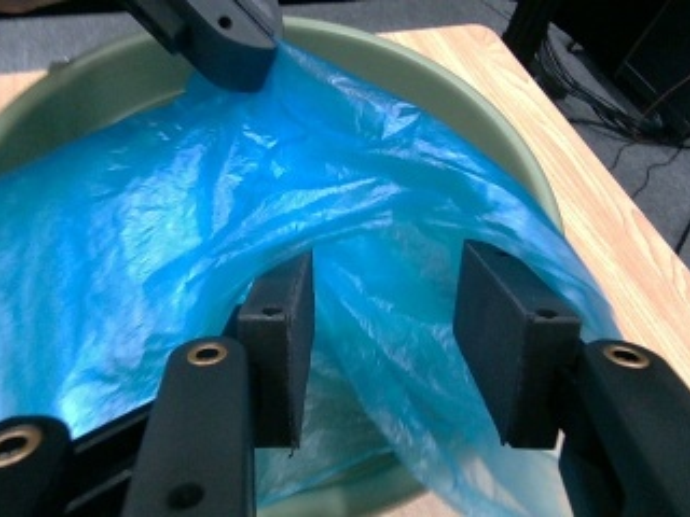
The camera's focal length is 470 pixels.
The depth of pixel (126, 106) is 214 millimeters.
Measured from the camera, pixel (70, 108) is 194 millimeters away.
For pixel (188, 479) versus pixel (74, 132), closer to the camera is pixel (188, 479).
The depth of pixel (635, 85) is 1364 millimeters.
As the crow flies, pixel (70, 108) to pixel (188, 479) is 196 millimeters.
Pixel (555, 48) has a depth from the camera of 1561 millimeters.
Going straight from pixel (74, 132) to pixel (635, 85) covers 1576 millimeters.
